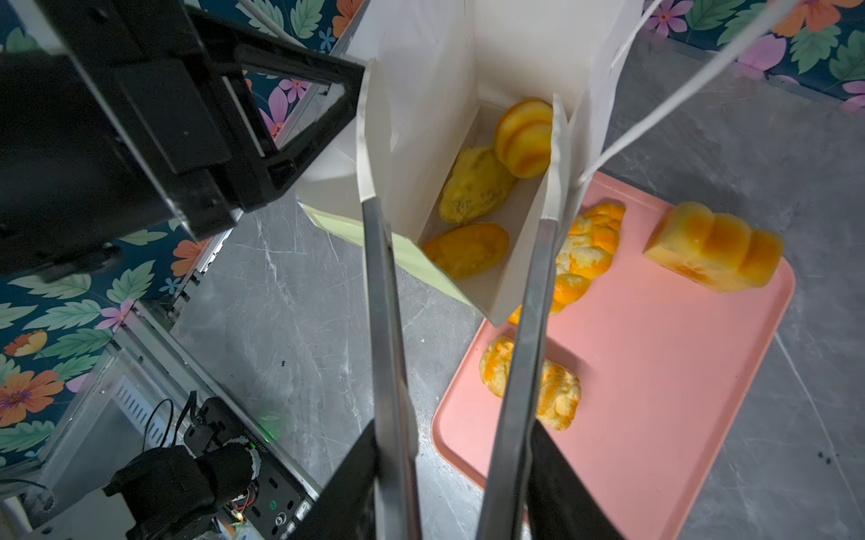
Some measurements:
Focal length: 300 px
**To make the square loaf at column 717, row 254's bounding box enclose the seeded bun at column 478, row 191 as well, do you extend it on the right or left side?**
left

**If I'm looking into the lens and want the square loaf at column 717, row 254 moved next to the braided loaf at column 587, row 252, do I move it to my left or right?**
right

**Should the operator aim the camera further left or right to frame the braided loaf at column 587, row 252 in the middle?**
right

